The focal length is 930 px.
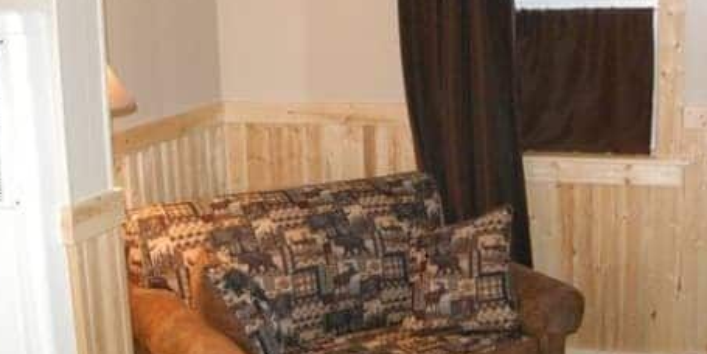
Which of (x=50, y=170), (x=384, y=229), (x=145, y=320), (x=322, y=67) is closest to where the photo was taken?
(x=50, y=170)

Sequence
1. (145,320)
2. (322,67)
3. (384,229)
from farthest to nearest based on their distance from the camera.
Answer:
(322,67) > (384,229) > (145,320)

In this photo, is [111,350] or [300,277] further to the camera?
[300,277]

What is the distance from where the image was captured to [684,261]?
3.78 m

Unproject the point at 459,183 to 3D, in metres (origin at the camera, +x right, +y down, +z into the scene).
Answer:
(0.43, 0.03, 3.79)

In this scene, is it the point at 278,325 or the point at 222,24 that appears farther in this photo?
the point at 222,24

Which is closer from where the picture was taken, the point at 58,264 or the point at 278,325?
the point at 58,264

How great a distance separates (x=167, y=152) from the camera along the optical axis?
12.3 feet

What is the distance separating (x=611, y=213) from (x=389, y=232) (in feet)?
3.27

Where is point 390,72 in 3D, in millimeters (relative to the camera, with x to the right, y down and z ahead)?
(162, -453, 4020)

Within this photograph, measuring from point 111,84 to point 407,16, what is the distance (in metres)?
1.39

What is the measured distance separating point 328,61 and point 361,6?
0.94ft

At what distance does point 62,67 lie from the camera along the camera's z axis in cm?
218

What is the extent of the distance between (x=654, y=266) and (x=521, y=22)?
1159mm

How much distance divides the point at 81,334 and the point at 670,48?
2500mm

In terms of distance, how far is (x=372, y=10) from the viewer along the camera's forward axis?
13.1ft

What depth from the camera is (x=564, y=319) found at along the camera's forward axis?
10.0ft

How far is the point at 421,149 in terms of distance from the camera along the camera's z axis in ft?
12.6

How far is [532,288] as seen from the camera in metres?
3.17

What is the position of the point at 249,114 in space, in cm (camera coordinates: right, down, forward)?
(-47, -28, 424)

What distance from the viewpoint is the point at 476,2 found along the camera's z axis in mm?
3644

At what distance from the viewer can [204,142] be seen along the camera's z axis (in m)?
4.09

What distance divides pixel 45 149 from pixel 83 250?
27 cm
